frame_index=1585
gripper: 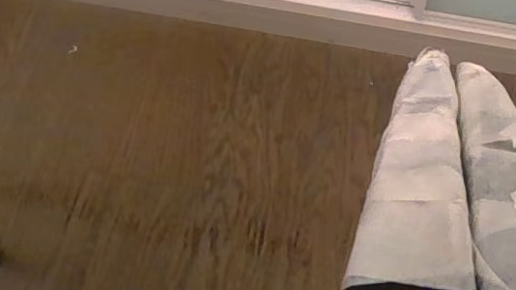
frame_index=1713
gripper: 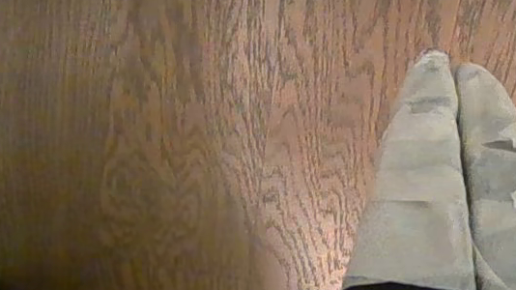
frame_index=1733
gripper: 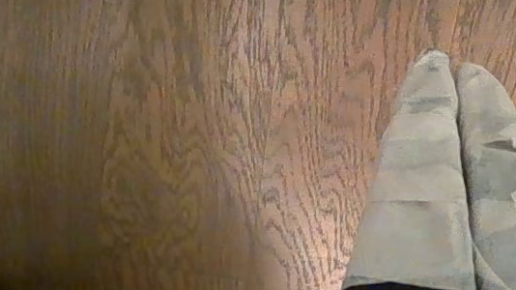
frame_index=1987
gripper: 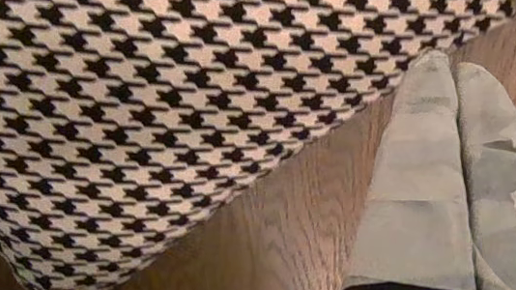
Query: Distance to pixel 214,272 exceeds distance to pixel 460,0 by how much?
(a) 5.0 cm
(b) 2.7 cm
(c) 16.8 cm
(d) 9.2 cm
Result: (c)
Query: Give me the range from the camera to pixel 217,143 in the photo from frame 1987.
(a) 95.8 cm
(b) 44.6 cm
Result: (b)
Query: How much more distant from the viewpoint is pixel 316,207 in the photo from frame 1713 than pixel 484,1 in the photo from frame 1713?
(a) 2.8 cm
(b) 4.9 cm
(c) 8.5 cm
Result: (c)
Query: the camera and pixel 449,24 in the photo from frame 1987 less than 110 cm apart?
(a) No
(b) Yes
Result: (b)
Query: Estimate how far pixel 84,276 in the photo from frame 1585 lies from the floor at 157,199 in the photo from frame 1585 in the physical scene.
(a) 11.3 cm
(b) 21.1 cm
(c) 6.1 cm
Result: (a)
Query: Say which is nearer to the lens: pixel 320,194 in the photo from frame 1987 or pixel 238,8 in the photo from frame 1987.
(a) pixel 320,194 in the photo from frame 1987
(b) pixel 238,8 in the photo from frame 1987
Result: (b)
